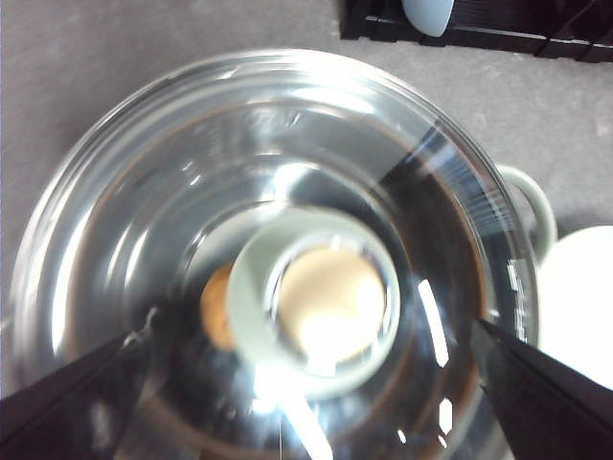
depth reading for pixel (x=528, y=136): 41 centimetres.
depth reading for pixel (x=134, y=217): 23 centimetres.
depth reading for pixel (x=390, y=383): 29 centimetres.
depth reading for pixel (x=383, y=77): 23 centimetres.
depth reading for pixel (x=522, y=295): 23 centimetres.
